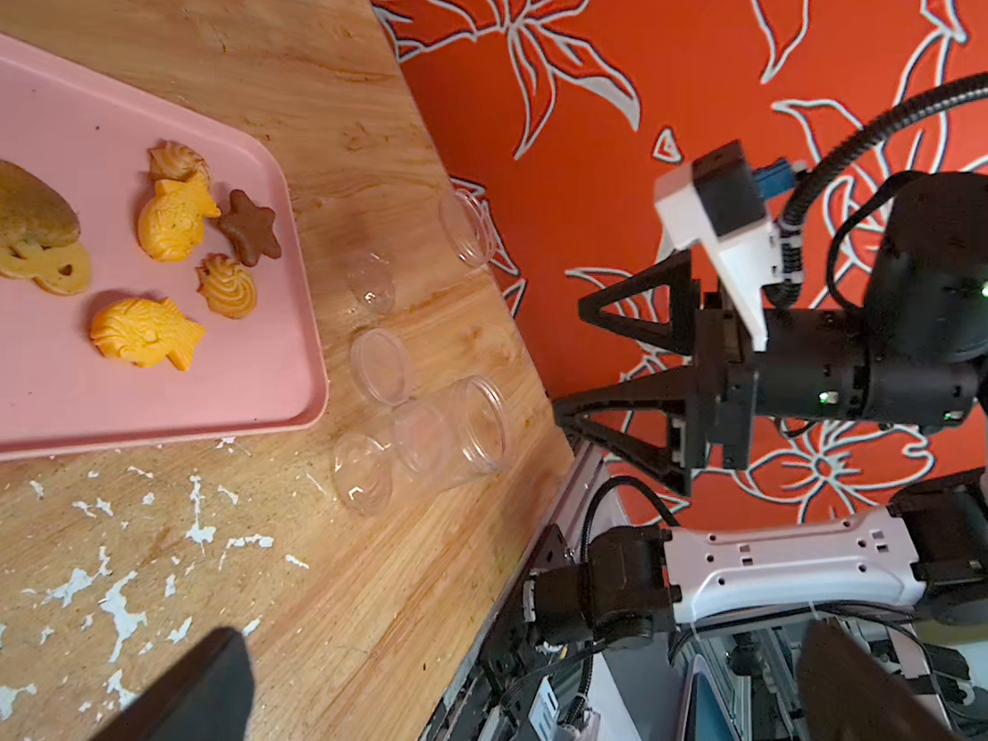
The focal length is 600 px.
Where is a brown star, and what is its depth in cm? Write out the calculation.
Pixel: (249, 223)
Edges: (237, 188), (258, 258)
Size in the image = sqrt((258 - 237)^2 + (258 - 188)^2) = 73 px
True size: about 4.9 cm
Distance from the camera = focal length * true size / size in the image = 600 * 4.9 / 73 = 40.3 cm
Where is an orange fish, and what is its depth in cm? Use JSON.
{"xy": [142, 330], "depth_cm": 33.3}
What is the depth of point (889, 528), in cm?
48.6
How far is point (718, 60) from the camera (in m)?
0.704
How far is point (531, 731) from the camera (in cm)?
52.1
